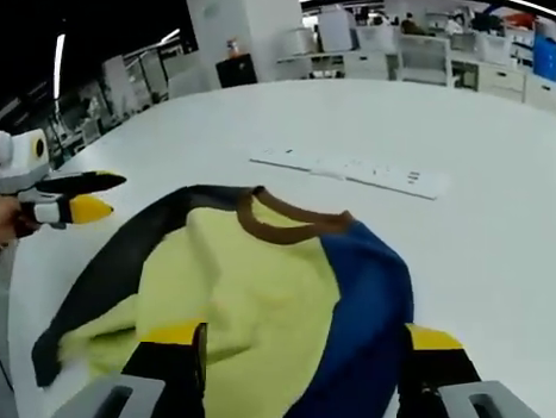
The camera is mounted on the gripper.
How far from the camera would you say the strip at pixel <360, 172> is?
About 30.8 centimetres
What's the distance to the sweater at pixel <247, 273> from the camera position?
About 20.1 centimetres
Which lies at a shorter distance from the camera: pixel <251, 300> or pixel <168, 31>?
Pixel <251, 300>
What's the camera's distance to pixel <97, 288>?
About 21.8 centimetres
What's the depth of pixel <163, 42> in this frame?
About 404.2 centimetres
